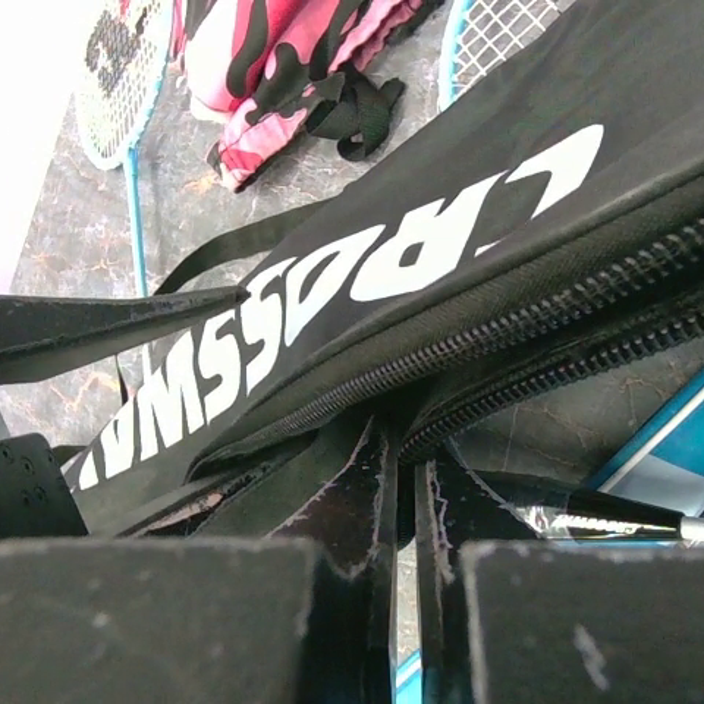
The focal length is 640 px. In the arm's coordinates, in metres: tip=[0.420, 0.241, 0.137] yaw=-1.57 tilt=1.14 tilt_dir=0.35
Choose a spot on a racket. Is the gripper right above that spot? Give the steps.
Racket: pixel (486, 40)
Where the gripper would land: (602, 432)
Error right in the image ≈ -0.037 m
Error up in the image ≈ 0.171 m
Image right, in the arm's axes = (cos(yaw), sin(yaw)) = (cos(-1.57), sin(-1.57)) = (0.001, -1.000)
Image up, in the arm's axes = (-sin(yaw), cos(yaw)) = (1.000, 0.001)
Move = error right · image right + error up · image up = -0.037 · (0.001, -1.000) + 0.171 · (1.000, 0.001) = (0.171, 0.037) m
Goal = tip + move = (0.420, 0.241) + (0.171, 0.037) = (0.591, 0.278) m
Length of the move = √(0.171² + 0.037²) = 0.175 m
Lined up (within 0.02 m)? 0.175 ≥ 0.02, so no
